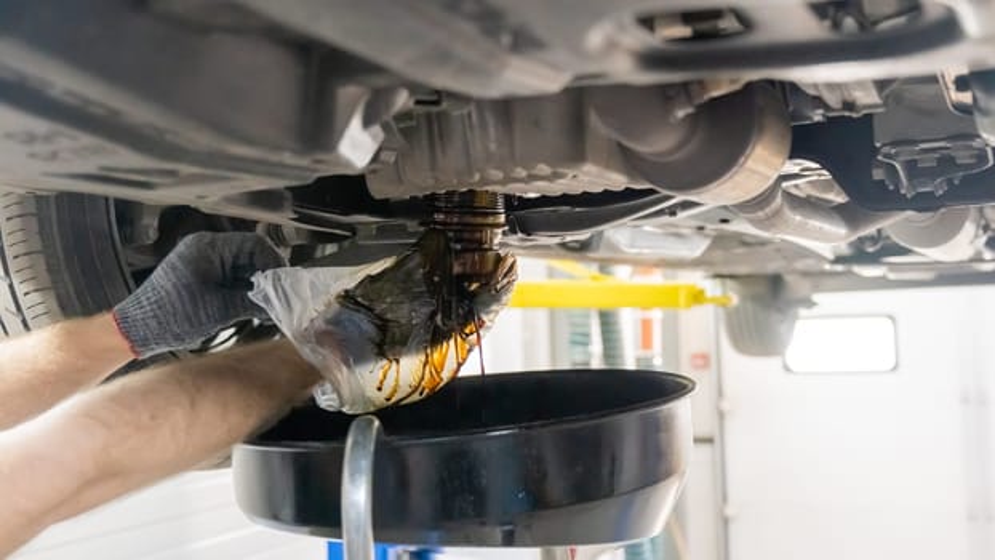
Q: Need depth of the engine oil pan @ (490, 463) from the camera. I need it in m. Return JSON.
A: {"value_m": 1.5}
Q: What's the z-distance of the spot at (64, 258) from the camera, in m? Return JSON.
A: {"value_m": 1.7}
Q: quick q: the yellow lift arm @ (608, 292) under 7.8 m from the cam? Return JSON.
A: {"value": true}
